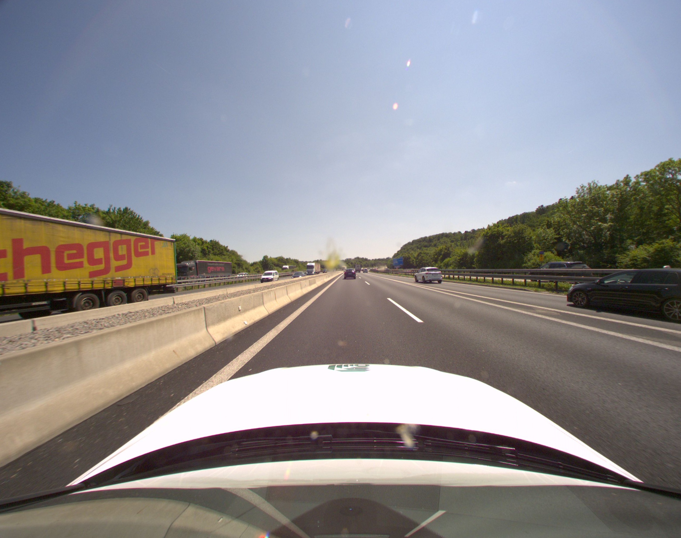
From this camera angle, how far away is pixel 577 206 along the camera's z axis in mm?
47129

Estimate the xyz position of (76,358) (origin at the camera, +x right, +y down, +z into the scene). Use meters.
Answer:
(-2.94, 0.99, 2.79)

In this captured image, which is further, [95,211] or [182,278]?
[95,211]

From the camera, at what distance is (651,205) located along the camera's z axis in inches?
1984

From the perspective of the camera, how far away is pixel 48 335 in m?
4.10

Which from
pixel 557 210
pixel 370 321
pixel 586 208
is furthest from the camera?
pixel 557 210

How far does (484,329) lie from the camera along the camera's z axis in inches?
248

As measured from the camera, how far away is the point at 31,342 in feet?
11.9

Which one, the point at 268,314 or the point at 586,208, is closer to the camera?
the point at 268,314

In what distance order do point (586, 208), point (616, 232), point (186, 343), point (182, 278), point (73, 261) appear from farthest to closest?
point (586, 208)
point (616, 232)
point (182, 278)
point (73, 261)
point (186, 343)

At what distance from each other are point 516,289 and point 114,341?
21.0m

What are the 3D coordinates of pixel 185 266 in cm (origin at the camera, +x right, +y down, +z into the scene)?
(-1112, -9, 1773)

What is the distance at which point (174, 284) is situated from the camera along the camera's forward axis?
16615 mm

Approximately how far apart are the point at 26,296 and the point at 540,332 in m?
16.2

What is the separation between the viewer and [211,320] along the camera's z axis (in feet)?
17.8

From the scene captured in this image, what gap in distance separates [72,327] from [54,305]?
10420 millimetres

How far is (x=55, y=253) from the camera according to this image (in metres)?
9.87

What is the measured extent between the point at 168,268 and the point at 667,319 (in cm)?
2200

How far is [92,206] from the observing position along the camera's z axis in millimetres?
44617

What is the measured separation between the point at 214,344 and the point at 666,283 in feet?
40.3

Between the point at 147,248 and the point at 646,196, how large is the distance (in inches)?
2783

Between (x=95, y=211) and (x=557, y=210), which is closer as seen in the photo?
(x=95, y=211)

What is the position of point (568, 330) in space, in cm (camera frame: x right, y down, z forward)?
(529, 147, 603)
